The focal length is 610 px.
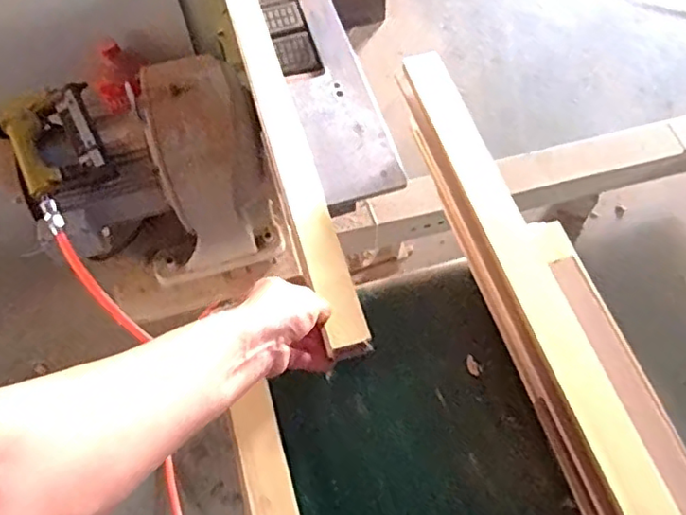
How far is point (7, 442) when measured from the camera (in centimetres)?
32.7

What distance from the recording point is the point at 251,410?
582 millimetres

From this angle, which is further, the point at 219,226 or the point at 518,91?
the point at 518,91

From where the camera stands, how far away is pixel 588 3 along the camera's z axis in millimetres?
1996

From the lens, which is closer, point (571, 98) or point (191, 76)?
point (191, 76)

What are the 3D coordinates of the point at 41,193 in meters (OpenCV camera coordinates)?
(-0.426, -0.090, 0.839)

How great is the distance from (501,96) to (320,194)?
139.7cm

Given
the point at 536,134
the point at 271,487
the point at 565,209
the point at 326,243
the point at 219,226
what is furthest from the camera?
the point at 536,134

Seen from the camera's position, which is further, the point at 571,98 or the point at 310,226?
the point at 571,98

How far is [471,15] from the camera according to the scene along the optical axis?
199.5 centimetres

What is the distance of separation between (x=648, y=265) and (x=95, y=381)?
61.72 inches

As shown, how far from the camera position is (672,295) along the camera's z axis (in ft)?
5.363

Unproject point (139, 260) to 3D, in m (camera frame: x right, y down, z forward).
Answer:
(-0.348, 0.005, 1.029)

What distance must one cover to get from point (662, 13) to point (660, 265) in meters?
0.877

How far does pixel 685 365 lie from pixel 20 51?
2.038 metres

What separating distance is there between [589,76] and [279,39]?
1.389 meters

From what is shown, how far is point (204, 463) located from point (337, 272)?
84.7 centimetres

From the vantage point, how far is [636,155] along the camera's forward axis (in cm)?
145.8

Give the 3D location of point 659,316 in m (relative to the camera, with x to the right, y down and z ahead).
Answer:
(0.833, 0.153, 1.652)

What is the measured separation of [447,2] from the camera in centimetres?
199.7

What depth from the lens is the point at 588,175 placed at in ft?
4.744

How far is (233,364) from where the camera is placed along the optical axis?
472mm

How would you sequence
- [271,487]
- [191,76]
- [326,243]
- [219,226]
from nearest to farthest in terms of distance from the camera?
[271,487], [326,243], [191,76], [219,226]
